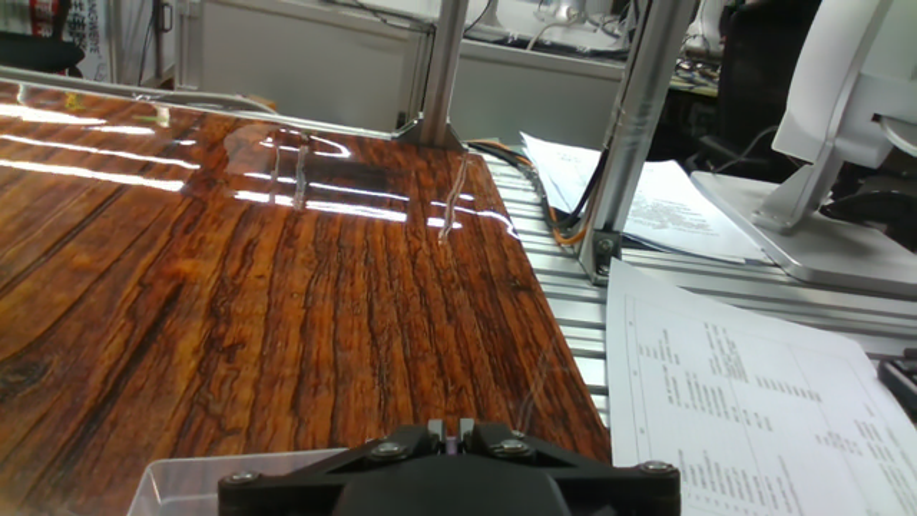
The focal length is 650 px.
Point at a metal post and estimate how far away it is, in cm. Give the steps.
Pixel: (664, 22)
Opposite edges: (609, 129), (650, 142)
Span in pixels = √((650 - 609)² + (142 - 129)²) = 43 px
True span ≈ 3.5 cm
Distance from the camera = focal length × true span / span in pixels = 650 × 3.5 / 43 = 52.9 cm
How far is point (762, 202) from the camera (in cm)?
77.4
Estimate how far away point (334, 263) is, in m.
0.50
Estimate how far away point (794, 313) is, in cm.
58.2
